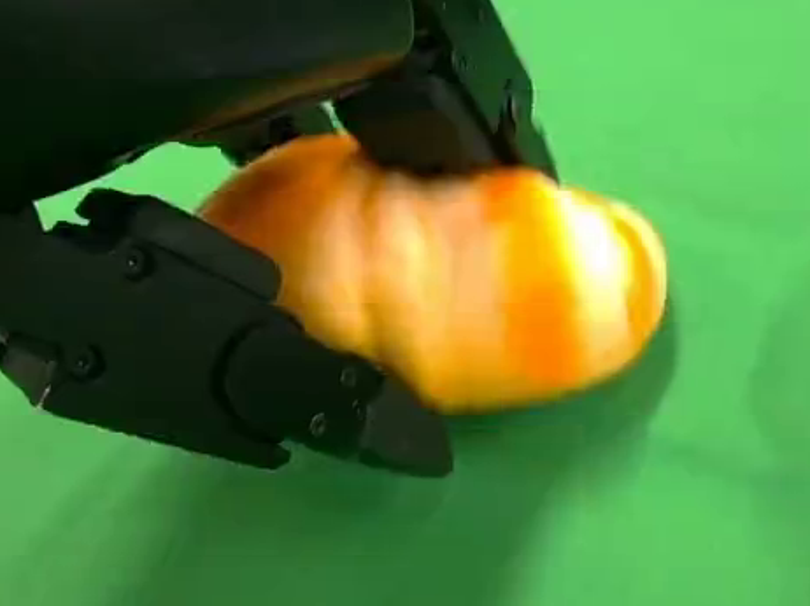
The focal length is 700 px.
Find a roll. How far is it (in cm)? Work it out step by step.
Location: (444, 274)
Edge pixels: (409, 386), (448, 178)
Apparent span = sqrt((448 - 409)^2 + (386 - 178)^2) = 212 px
Real span ≈ 3.8 cm
Depth = focal length * real span / apparent span = 700 * 3.8 / 212 = 12.5 cm
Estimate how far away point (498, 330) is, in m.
0.120
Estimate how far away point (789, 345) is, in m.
0.148
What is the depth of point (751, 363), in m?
0.146
